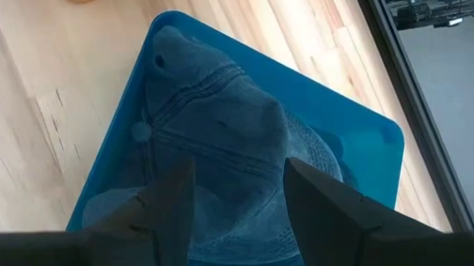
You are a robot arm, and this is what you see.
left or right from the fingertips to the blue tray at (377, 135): Right.
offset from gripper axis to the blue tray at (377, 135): Right 150 millimeters, then down 66 millimeters.
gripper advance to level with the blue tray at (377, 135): 178 millimeters.
